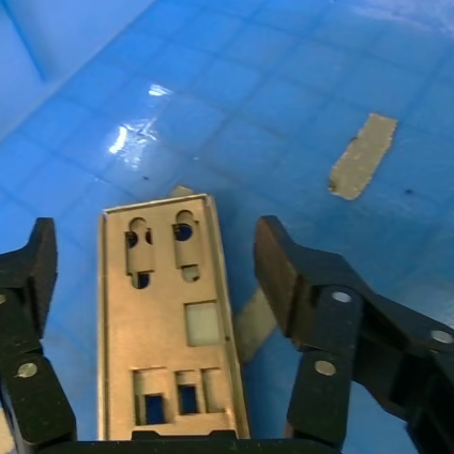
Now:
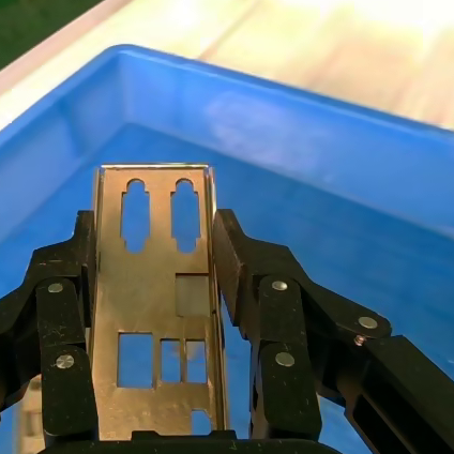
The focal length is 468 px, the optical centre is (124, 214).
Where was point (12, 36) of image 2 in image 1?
out of view
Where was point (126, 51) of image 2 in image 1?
out of view
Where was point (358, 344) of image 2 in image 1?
on the gripper
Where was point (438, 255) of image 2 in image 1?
out of view
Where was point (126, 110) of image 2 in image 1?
out of view
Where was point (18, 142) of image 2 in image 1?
out of view
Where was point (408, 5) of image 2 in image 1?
out of view
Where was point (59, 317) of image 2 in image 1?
on the gripper
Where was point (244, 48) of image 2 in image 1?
out of view
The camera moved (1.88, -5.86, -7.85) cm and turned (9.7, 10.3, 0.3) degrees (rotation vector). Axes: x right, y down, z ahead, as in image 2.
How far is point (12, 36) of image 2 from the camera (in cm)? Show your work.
Same point in image 1: out of view, so can't triangulate
Depth by eye ~ 294.1 cm
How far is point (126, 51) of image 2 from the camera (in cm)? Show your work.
Same point in image 1: out of view, so can't triangulate
Depth by eye ~ 35.8 cm
